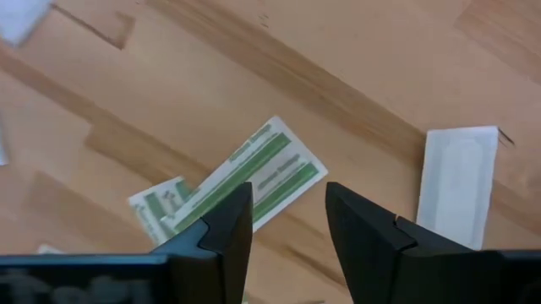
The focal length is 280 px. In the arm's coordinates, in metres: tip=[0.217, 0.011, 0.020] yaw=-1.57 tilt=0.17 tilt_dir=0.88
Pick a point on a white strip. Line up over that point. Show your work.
White strip: at (461, 181)
Going straight down, the gripper lands at: (297, 169)
Error right in the image ≈ 0.080 m
Error up in the image ≈ -0.002 m
Image right, in the arm's axes = (cos(yaw), sin(yaw)) = (cos(-1.57), sin(-1.57)) = (0.001, -1.000)
Image up, in the arm's axes = (-sin(yaw), cos(yaw)) = (1.000, 0.001)
Move = error right · image right + error up · image up = 0.080 · (0.001, -1.000) + (-0.002) · (1.000, 0.001) = (-0.002, -0.080) m
Goal = tip + move = (0.217, 0.011) + (-0.002, -0.080) = (0.215, -0.069) m
Distance to move = √((-0.002)² + (-0.080)²) = 0.080 m
Already lined up (within 0.02 m)? 0.080 ≥ 0.02, so no
